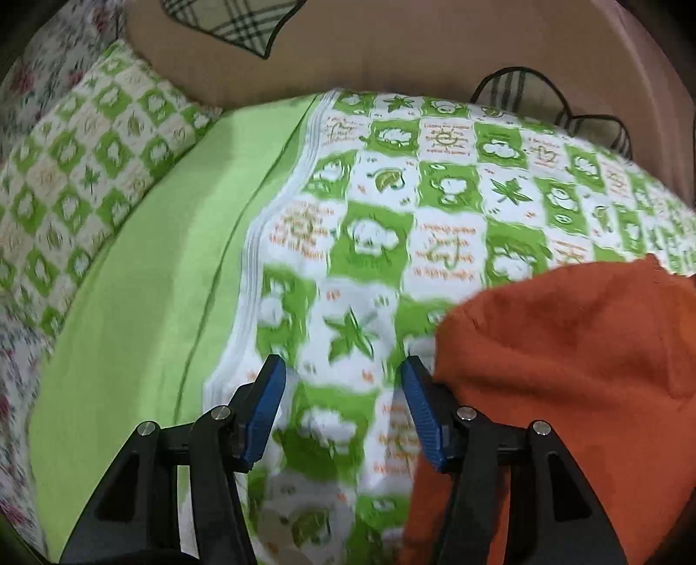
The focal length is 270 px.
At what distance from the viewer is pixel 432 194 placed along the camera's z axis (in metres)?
0.144

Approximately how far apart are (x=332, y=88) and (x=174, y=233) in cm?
19.5

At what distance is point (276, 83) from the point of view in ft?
0.686

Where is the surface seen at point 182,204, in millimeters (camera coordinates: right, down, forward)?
(-136, -74, 189)

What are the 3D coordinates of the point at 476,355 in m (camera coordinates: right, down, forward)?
(0.049, 0.023, 0.089)

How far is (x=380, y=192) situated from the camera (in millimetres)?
149

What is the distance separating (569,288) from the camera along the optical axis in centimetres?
9.6

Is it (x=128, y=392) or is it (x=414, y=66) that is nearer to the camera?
(x=128, y=392)

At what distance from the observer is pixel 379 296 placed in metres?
0.124

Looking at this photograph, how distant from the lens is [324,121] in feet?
0.606

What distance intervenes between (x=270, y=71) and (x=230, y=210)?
172 mm

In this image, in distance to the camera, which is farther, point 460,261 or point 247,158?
point 247,158

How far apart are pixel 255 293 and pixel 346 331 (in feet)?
0.164

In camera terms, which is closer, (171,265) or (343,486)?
(343,486)

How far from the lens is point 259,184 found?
16.6 cm

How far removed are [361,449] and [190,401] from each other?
0.091m

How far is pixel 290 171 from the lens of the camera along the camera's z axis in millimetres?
169

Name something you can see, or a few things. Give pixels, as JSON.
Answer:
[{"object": "matching pillow", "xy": [83, 174]}]
